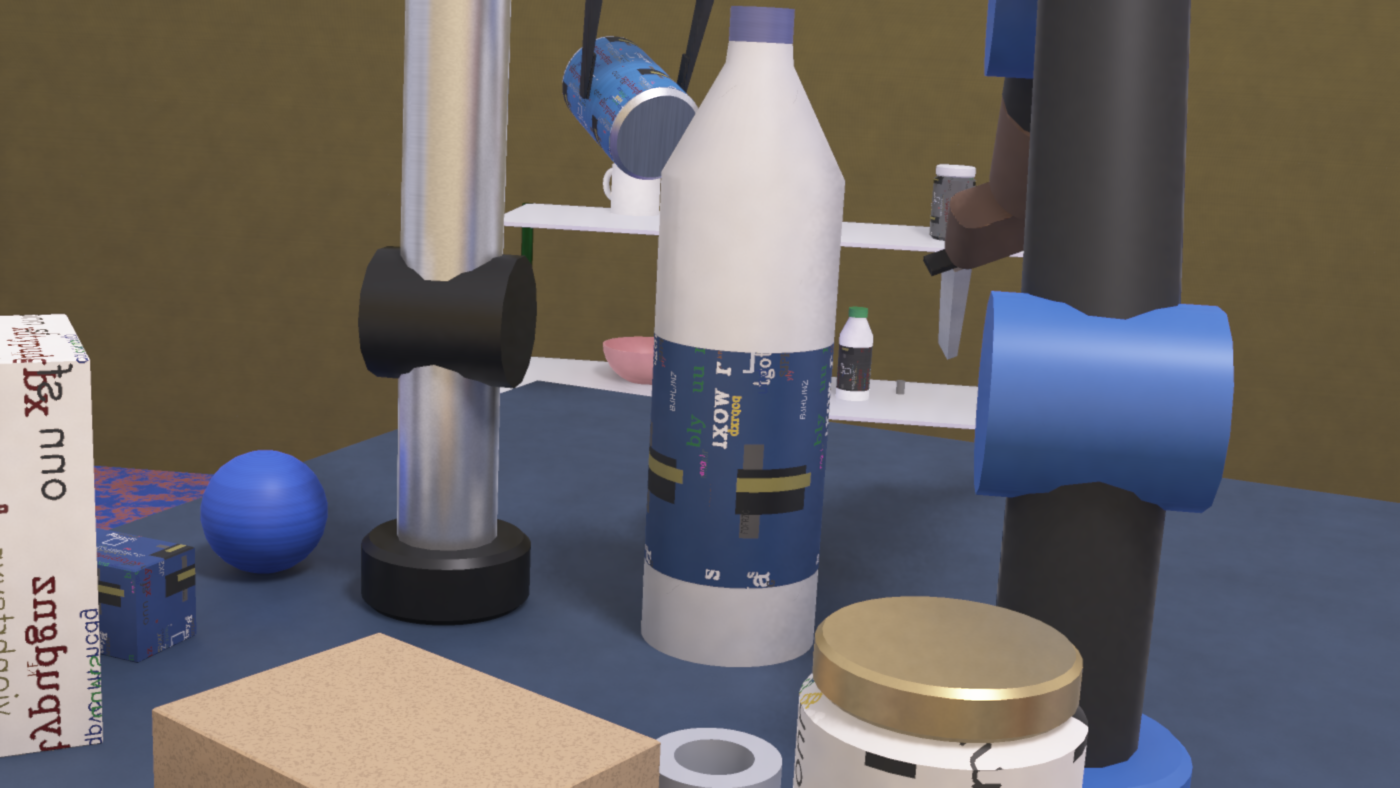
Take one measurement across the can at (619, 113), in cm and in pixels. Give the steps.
Real size ~ 7.1 cm
Edges: (594, 139), (662, 70)
Apparent size = sqrt((662 - 594)**2 + (139 - 70)**2) = 97 px
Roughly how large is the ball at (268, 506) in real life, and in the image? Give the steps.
Real size ~ 6.5 cm
Edges: (220, 555), (308, 467)
Apparent size = sqrt((308 - 220)**2 + (555 - 467)**2) = 124 px
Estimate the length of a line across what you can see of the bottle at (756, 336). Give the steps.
Real size ~ 8.5 cm
Edges: (654, 332), (833, 340)
Apparent size = sqrt((833 - 654)**2 + (340 - 332)**2) = 179 px
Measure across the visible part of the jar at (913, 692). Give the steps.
Real size ~ 7.7 cm
Edges: (800, 692), (1079, 692)
Apparent size = 1079 - 800 = 279 px
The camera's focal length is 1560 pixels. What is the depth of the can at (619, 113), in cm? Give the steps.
Depth = focal length * real size / apparent size = 1560 * 7.1 / 97 = 114.2 cm
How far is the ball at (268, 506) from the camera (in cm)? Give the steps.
Depth = focal length * real size / apparent size = 1560 * 6.5 / 124 = 81.8 cm
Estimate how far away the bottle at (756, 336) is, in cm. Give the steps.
Depth = focal length * real size / apparent size = 1560 * 8.5 / 179 = 74.1 cm
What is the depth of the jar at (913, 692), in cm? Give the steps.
Depth = focal length * real size / apparent size = 1560 * 7.7 / 279 = 43.1 cm
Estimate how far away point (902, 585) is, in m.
0.887
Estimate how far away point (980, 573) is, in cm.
91.5
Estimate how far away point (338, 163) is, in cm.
356.2
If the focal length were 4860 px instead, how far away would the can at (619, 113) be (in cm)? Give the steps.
Depth = focal length * real size / apparent size = 4860 * 7.1 / 97 = 355.7 cm
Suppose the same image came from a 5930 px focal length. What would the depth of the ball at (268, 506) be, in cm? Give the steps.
Depth = focal length * real size / apparent size = 5930 * 6.5 / 124 = 310.8 cm
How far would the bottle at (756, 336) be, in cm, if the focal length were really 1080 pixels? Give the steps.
Depth = focal length * real size / apparent size = 1080 * 8.5 / 179 = 51.3 cm
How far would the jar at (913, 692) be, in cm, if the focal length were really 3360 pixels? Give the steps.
Depth = focal length * real size / apparent size = 3360 * 7.7 / 279 = 92.7 cm
